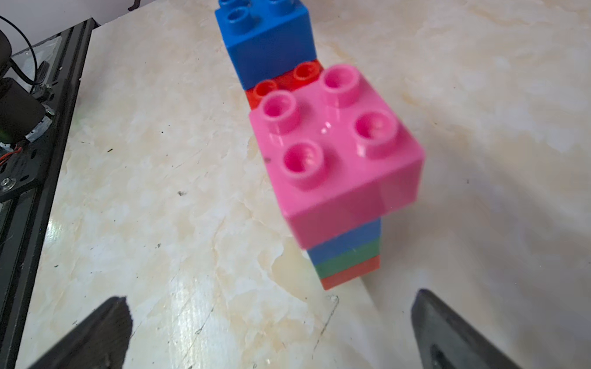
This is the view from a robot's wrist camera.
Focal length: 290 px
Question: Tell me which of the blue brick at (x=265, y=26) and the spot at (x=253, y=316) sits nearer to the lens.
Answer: The blue brick at (x=265, y=26).

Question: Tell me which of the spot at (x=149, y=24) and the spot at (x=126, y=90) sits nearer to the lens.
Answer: The spot at (x=126, y=90).

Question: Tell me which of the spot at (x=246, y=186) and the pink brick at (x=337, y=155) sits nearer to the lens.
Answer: The pink brick at (x=337, y=155).

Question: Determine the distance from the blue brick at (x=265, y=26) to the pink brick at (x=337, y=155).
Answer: 2.3 inches.

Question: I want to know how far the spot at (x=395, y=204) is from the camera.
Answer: 2.8 inches.

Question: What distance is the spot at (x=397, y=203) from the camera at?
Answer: 2.8 inches.

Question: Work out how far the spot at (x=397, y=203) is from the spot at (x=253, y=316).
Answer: 6.4 inches.

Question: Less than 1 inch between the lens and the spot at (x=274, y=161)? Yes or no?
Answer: No.

